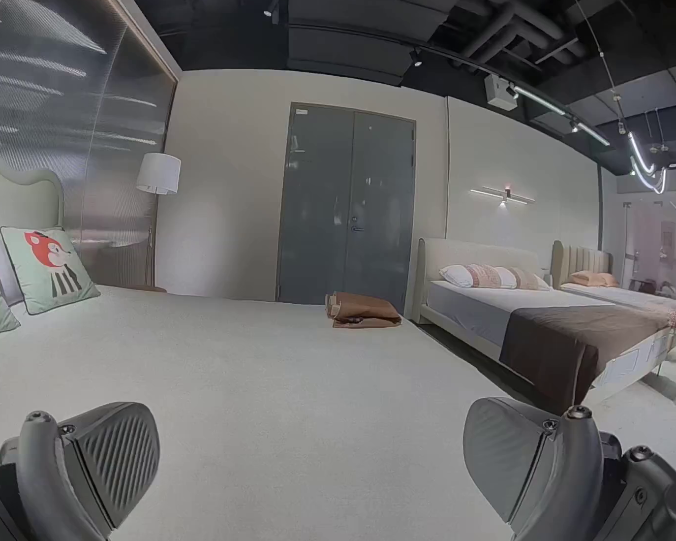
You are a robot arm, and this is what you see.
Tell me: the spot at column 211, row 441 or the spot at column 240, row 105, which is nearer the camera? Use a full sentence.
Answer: Comparing how far the spot at column 211, row 441 and the spot at column 240, row 105 are from the camera, the nearer is the spot at column 211, row 441.
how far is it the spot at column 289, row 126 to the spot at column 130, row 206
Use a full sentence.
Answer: A straight line from the spot at column 289, row 126 to the spot at column 130, row 206 would be 181 centimetres long.
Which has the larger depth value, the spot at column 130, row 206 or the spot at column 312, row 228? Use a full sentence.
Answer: Of the spot at column 130, row 206 and the spot at column 312, row 228, the one farther from the camera is the spot at column 312, row 228.
